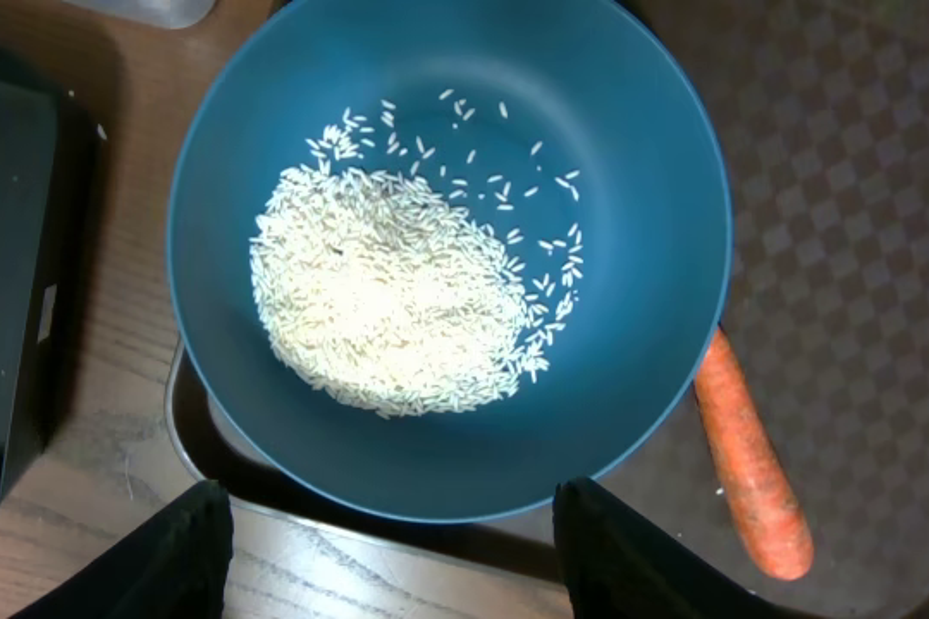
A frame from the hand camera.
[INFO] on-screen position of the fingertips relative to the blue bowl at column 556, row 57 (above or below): below
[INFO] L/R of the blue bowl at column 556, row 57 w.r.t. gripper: right
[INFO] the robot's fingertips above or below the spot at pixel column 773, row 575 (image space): above
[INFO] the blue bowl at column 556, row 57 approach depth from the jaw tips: 0.163 metres
